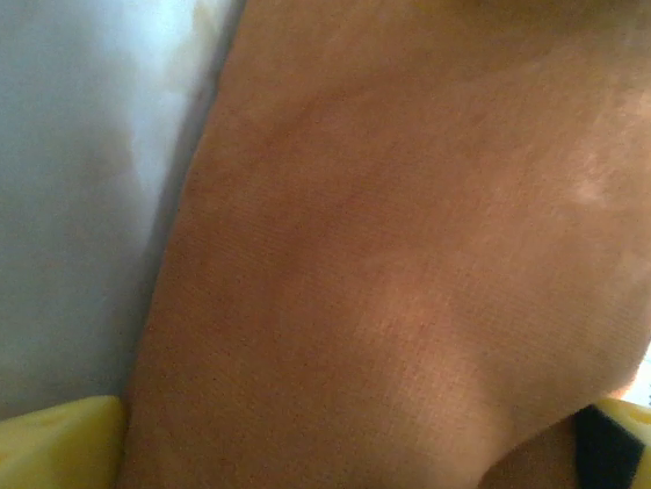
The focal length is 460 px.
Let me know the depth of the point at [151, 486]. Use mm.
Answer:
88 millimeters
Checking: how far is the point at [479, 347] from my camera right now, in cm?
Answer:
8.1 centimeters
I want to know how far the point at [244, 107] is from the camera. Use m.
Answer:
0.105 meters
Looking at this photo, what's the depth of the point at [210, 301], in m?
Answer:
0.094 meters
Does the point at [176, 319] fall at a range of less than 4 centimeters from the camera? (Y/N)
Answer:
N
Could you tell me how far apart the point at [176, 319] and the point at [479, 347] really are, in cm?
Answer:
6.0 centimeters
